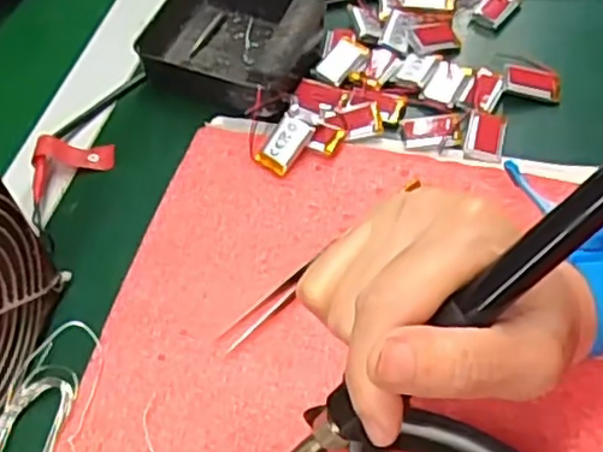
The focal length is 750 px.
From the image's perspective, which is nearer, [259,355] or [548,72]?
[259,355]

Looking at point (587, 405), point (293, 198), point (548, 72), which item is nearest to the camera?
point (587, 405)

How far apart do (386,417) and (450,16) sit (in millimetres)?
313

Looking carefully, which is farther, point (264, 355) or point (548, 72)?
point (548, 72)

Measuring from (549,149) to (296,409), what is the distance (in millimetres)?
196

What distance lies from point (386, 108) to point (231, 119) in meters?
0.09

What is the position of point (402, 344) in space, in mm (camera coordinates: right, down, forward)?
(28, 33, 209)

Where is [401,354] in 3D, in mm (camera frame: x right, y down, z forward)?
(27, 35, 208)

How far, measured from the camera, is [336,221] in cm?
38.1

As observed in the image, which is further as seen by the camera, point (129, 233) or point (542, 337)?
point (129, 233)

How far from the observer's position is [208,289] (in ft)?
1.19

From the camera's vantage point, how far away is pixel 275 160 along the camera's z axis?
1.303 feet

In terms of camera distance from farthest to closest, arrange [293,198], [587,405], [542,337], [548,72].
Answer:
[548,72] → [293,198] → [587,405] → [542,337]

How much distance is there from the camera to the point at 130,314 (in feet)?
1.17

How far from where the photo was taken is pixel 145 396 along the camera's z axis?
1.088 feet

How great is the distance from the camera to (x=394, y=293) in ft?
0.73

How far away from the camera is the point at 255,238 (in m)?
0.38

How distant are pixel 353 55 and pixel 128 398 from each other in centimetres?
23.4

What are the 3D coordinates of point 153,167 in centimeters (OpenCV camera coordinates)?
(-8.4, -3.3, 42.5)

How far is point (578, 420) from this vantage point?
0.31 metres

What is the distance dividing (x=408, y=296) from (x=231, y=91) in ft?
0.77

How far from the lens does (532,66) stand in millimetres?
431

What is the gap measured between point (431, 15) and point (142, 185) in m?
0.20
